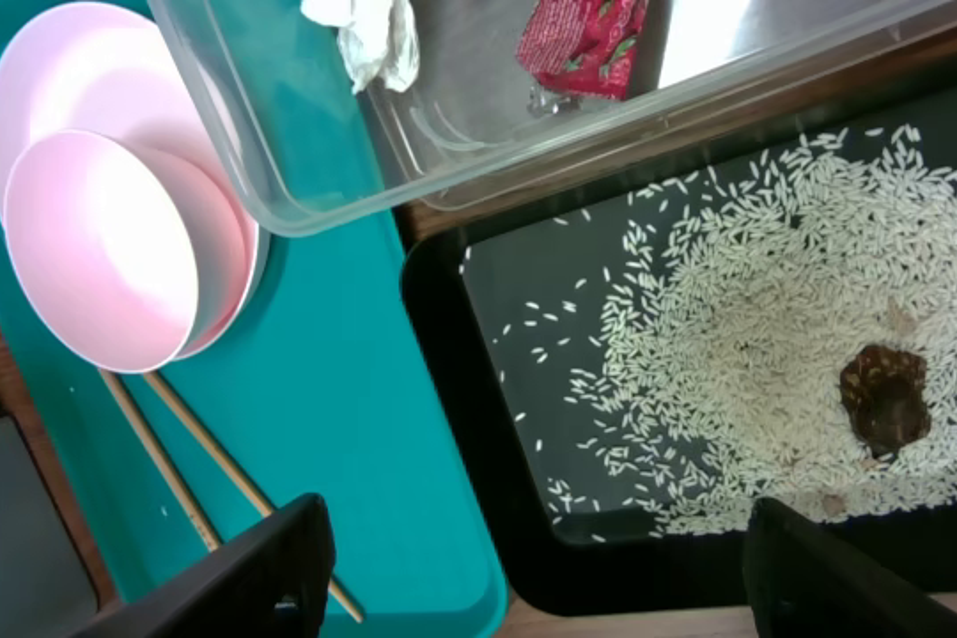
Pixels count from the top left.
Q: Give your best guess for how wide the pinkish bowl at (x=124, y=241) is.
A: Around 11.8 cm.
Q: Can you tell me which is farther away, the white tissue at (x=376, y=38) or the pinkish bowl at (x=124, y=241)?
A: The pinkish bowl.
